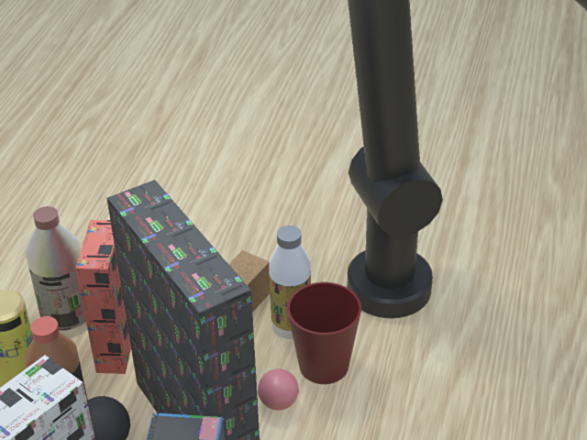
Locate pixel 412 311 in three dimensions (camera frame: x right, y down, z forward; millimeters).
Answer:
(156, 120, 1449)

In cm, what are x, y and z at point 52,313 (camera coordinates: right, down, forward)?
(-30.7, 11.9, 140.6)

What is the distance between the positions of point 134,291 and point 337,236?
1.427 feet

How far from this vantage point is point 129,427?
4.204 feet

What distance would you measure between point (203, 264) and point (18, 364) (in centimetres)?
36.2

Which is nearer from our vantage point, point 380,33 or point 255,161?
point 380,33

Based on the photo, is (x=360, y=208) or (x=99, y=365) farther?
(x=360, y=208)

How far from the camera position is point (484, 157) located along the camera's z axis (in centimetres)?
171.7

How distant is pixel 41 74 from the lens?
6.294ft

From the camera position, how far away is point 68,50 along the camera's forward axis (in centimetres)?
197.7

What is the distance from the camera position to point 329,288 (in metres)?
1.360

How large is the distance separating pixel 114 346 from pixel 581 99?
0.920 m

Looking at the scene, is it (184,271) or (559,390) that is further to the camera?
(559,390)

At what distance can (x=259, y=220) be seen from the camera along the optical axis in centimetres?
161.0

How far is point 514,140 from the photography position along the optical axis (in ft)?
5.738

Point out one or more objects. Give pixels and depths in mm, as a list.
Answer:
- bottle (56,272): 1361 mm
- can (13,335): 1299 mm

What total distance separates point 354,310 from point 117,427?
1.035ft

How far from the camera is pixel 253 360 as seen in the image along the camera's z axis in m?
1.130
